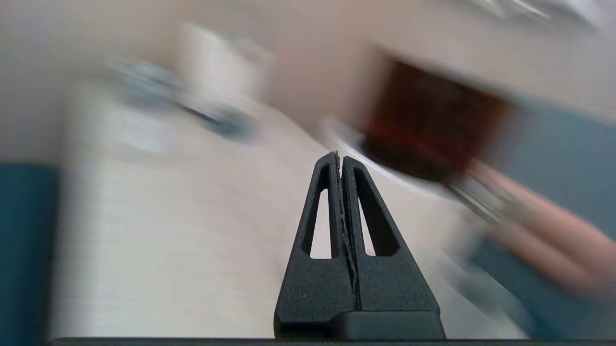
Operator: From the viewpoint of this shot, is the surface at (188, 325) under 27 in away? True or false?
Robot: true
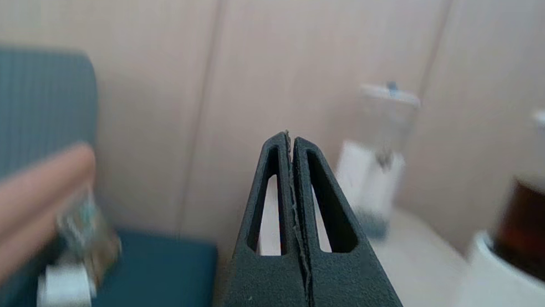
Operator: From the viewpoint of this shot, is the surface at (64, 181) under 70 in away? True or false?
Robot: true
